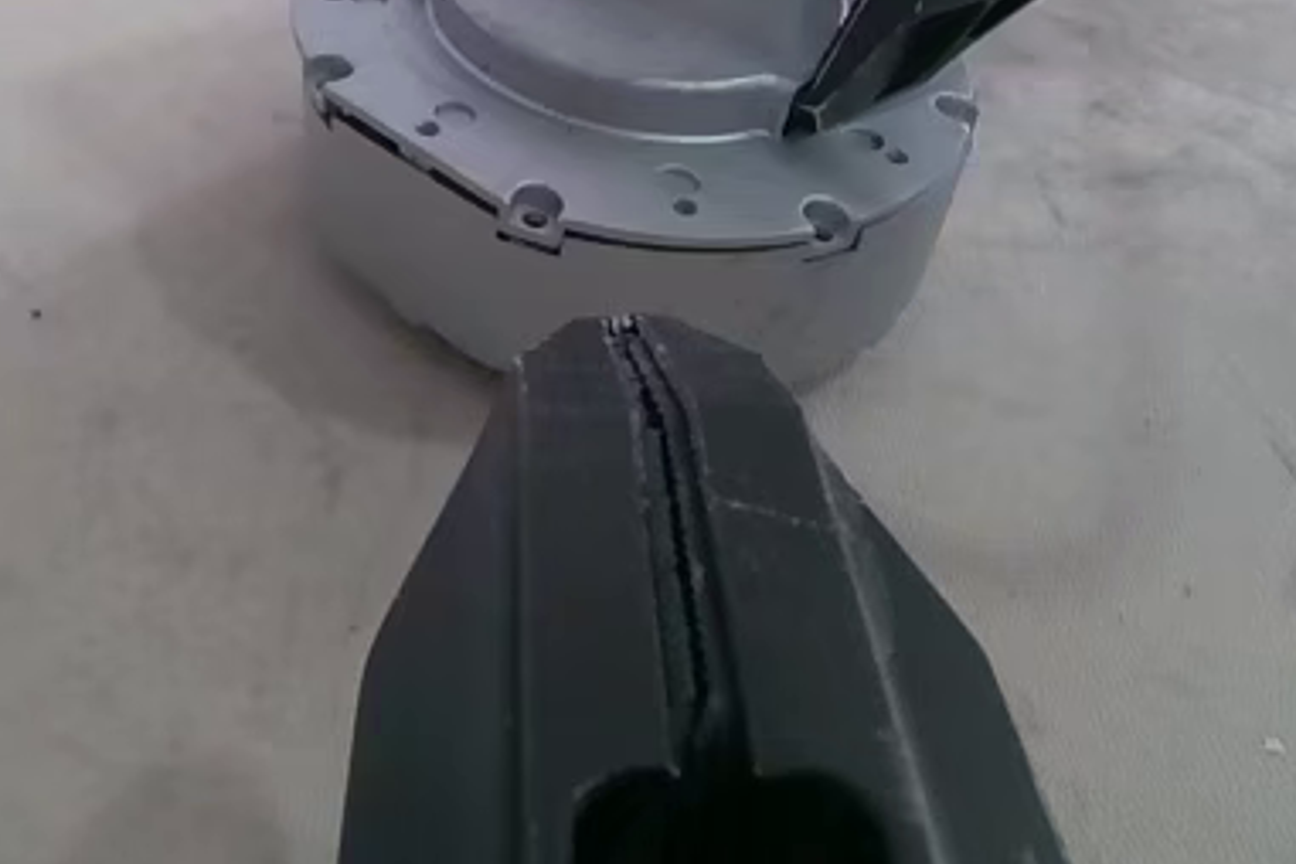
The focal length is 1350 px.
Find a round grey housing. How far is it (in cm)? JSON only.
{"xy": [552, 66], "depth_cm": 16.5}
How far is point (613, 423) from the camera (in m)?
0.076
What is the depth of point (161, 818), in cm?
12.6
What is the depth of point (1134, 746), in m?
0.140
